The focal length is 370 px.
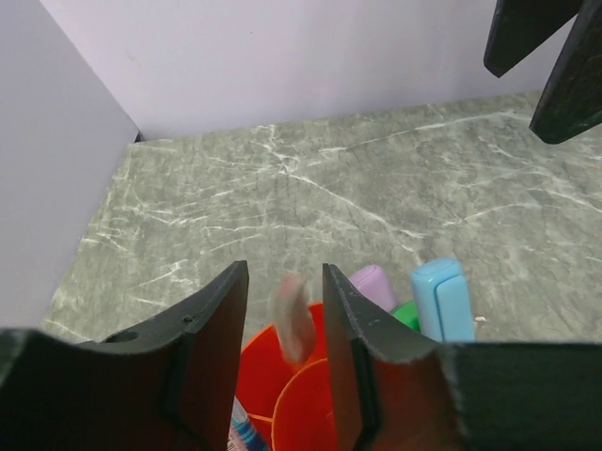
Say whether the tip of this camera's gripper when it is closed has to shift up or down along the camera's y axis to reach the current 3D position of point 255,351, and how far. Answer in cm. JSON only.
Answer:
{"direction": "down", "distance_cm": 5.6}

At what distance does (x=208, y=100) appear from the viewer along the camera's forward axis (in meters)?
0.494

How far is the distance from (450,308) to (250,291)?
0.717ft

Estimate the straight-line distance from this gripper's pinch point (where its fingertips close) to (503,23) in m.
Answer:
0.150

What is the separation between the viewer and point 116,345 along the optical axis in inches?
2.59

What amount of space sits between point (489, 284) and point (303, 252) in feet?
0.533

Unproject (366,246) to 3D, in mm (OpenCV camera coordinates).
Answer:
(62, 17, 342)

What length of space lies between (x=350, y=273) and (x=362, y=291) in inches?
5.62

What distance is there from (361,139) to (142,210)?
0.273 metres

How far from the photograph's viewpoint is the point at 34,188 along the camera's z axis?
15.29 inches

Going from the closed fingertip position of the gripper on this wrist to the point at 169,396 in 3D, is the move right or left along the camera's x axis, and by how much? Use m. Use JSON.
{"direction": "left", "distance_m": 0.017}

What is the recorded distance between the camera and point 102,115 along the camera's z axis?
19.11 inches

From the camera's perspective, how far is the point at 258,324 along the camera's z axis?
1.062ft

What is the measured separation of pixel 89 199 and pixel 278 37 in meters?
0.303

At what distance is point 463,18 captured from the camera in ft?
1.234

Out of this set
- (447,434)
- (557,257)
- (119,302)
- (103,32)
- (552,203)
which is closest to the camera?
(447,434)

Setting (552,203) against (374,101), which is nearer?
(552,203)

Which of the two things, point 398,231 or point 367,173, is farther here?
point 367,173

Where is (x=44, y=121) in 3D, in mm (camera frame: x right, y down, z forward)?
(-283, -118, 403)

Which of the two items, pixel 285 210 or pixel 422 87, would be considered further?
pixel 422 87

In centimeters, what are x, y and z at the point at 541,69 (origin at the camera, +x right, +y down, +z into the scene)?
(26.9, -17.6, 40.5)

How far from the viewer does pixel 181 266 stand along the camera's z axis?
38.0 cm

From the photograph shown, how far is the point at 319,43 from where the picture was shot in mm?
415

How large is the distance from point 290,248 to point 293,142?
151 millimetres

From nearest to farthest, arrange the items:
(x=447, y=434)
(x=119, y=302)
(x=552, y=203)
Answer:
(x=447, y=434) < (x=552, y=203) < (x=119, y=302)

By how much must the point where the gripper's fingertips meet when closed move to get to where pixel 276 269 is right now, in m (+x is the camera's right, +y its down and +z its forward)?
(-0.017, 0.022, 0.202)

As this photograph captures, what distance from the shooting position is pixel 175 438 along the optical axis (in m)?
0.074
